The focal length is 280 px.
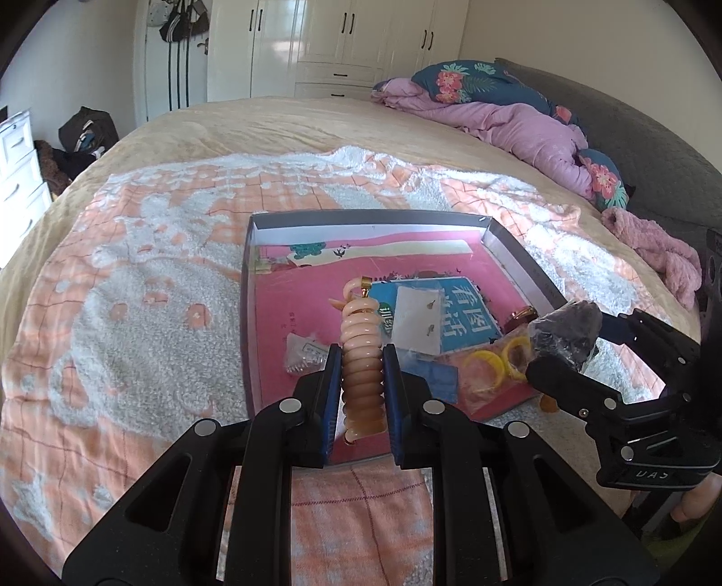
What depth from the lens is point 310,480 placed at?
0.442ft

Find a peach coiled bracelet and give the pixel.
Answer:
(361,356)

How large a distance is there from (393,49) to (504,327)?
109.75 inches

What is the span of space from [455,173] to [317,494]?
23.36 inches

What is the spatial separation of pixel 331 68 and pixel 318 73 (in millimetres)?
126

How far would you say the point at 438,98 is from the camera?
1.07 meters

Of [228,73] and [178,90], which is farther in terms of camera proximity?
[178,90]

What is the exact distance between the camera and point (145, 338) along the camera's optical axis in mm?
176

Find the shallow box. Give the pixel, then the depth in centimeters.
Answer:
(519,261), 30.4 centimeters

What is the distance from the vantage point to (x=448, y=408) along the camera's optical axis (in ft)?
0.25

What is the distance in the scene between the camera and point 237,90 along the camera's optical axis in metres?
1.79

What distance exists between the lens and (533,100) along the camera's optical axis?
0.91m

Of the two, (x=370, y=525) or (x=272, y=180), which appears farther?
(x=272, y=180)

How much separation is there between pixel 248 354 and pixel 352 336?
0.08 meters

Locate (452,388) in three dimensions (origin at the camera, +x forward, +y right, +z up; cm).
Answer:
(16.9, 6.1, -6.7)

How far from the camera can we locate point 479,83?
3.043ft

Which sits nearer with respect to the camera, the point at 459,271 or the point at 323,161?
the point at 459,271

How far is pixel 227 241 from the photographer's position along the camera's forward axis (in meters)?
0.28

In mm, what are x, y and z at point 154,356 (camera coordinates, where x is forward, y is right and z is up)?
(167, -160, -54)
